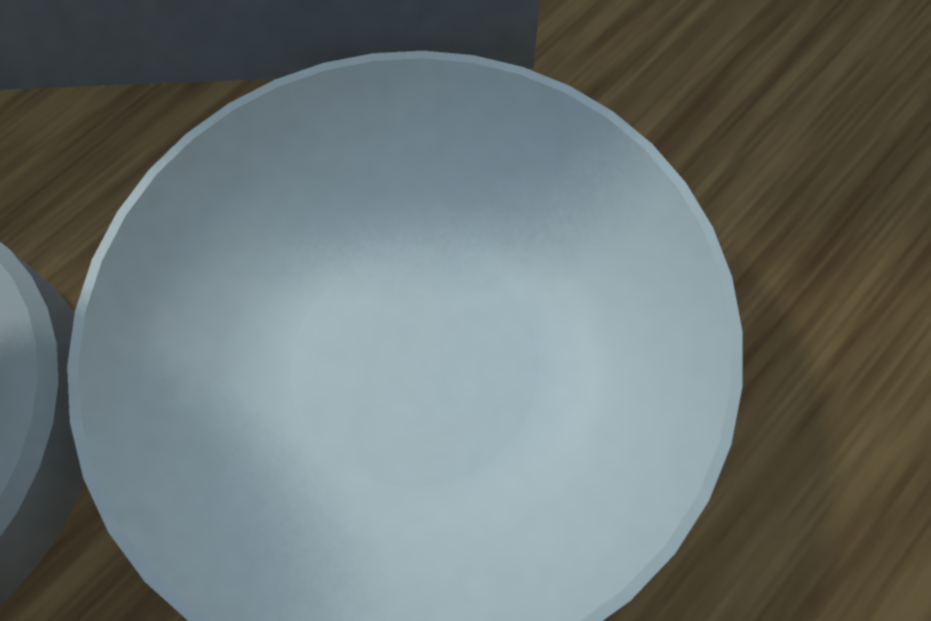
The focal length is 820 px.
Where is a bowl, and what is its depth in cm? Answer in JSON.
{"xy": [405, 352], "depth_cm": 26.4}
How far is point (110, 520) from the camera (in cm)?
21.0
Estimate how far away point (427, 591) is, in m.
0.23
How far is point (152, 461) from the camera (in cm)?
23.1
